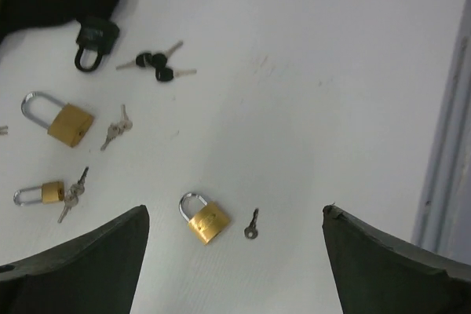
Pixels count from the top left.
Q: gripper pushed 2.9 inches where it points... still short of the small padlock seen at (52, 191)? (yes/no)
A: yes
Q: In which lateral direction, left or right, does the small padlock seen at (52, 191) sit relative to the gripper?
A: Looks like left.
